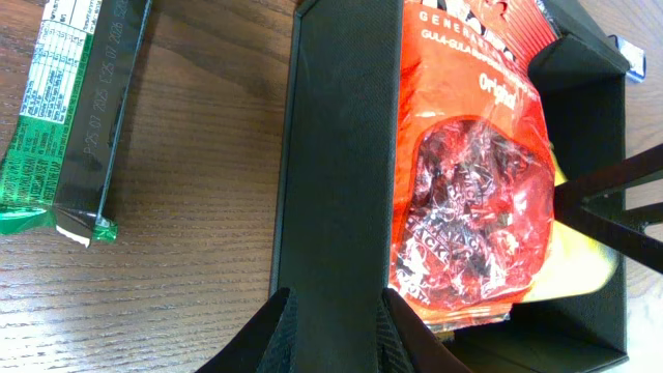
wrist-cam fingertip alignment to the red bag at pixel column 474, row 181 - 5.5 centimeters right, 1.7 centimeters up
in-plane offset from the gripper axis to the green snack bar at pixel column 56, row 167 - 9.1 centimeters left, 3.0 centimeters up
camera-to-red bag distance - 13.1 centimeters
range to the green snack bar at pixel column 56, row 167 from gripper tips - 10.1 centimeters
